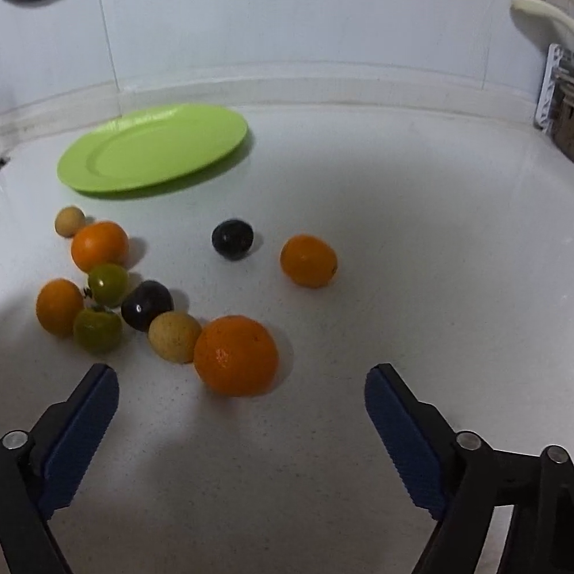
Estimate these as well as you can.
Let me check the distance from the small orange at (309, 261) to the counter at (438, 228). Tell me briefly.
They're about 0.132 m apart.

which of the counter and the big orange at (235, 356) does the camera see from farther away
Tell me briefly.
Looks like the counter.

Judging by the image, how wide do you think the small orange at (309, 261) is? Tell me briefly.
It measures about 0.036 m.

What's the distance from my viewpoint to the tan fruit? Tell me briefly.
Approximately 0.175 m.

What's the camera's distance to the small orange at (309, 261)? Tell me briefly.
0.206 m or so.

